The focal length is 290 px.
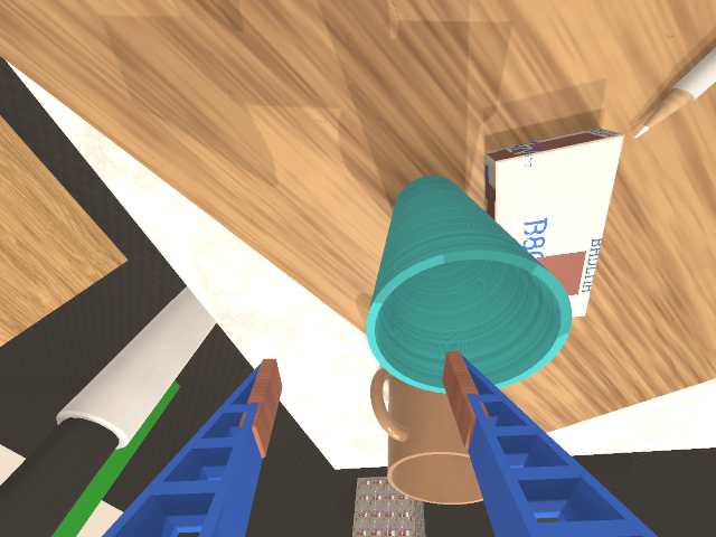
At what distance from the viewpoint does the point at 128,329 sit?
1676mm

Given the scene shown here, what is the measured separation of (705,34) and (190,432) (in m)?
2.952

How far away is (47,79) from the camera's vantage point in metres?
0.170

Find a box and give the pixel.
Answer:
(557, 201)

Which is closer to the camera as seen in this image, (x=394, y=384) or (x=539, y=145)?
(x=539, y=145)

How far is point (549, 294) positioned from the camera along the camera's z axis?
9.1cm

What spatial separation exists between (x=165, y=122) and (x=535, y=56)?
20.8 cm

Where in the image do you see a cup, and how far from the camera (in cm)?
(461, 293), 15.0 cm

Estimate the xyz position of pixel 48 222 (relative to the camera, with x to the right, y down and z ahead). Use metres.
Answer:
(-1.209, -0.181, 1.135)

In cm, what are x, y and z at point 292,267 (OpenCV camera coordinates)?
(-5.1, 0.0, 22.6)

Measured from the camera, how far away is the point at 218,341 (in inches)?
65.06

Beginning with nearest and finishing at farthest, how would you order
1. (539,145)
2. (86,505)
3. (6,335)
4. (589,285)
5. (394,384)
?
(539,145)
(589,285)
(394,384)
(6,335)
(86,505)

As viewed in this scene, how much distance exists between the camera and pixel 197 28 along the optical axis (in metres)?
0.150

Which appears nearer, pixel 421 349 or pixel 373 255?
pixel 421 349

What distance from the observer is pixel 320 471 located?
241.9 cm

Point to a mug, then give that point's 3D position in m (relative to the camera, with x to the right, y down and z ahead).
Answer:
(423,437), at (0.047, 0.121, 0.207)

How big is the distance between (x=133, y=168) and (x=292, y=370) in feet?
0.710

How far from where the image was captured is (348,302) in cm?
23.9

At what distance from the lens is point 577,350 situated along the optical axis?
0.242 meters

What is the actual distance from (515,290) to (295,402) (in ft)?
0.933
